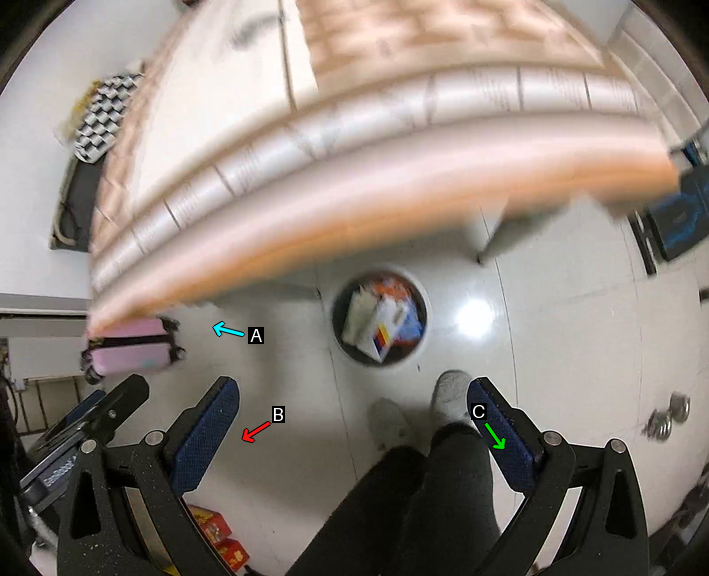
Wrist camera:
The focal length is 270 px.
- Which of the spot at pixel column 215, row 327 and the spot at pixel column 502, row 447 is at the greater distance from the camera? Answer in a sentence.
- It's the spot at pixel column 215, row 327.
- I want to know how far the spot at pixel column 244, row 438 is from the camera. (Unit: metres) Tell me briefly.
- About 1.004 m from the camera.
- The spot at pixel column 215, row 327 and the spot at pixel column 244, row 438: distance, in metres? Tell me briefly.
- Straight line: 0.501 m.
